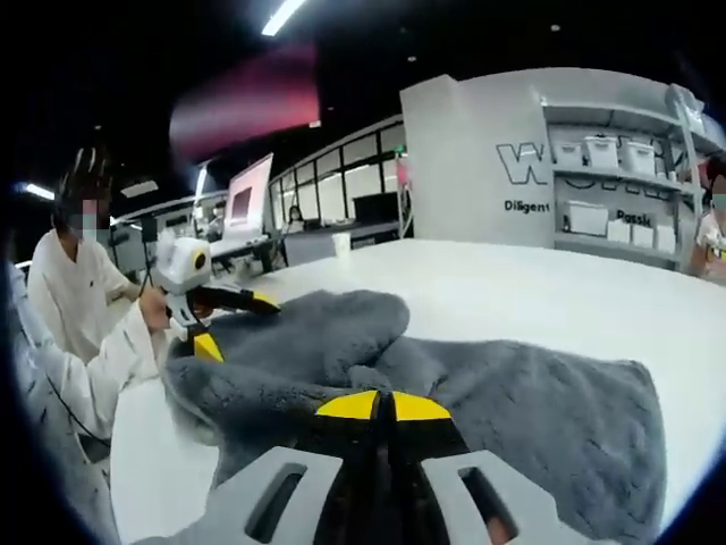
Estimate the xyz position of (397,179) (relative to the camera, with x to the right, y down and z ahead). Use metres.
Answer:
(0.256, -1.237, 2.693)

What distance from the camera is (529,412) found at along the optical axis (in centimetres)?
14.4

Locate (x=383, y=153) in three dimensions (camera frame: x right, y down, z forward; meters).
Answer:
(0.132, -2.214, 3.698)

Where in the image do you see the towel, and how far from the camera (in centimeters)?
(511, 397), 16.5 centimeters

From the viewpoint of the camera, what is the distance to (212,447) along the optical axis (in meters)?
0.127

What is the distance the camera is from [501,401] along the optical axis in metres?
0.165

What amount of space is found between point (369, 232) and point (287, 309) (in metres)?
2.444

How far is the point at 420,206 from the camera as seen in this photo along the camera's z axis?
2901mm

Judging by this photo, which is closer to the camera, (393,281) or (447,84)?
(393,281)

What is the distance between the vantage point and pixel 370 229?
2745mm

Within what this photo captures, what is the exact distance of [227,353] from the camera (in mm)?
266

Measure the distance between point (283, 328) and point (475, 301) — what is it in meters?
0.310

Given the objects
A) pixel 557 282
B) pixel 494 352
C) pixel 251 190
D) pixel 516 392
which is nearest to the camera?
pixel 516 392

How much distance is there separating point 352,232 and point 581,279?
2.352 metres

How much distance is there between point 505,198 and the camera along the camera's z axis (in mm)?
2216

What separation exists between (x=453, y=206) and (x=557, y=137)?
1518 mm

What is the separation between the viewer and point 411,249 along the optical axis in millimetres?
928

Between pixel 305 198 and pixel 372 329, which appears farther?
pixel 305 198
